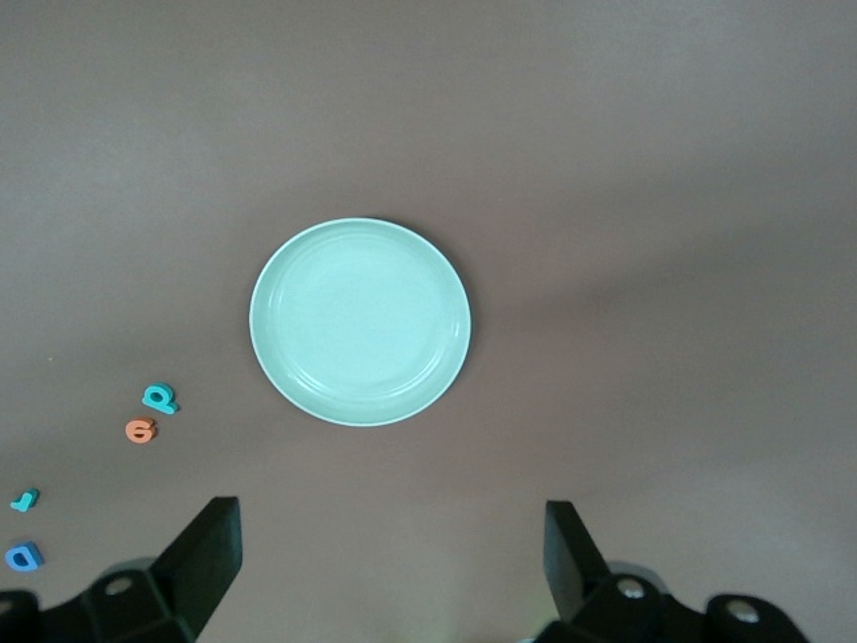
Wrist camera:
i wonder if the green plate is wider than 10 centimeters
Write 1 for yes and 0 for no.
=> 1
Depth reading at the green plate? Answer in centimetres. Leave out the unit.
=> 48.7
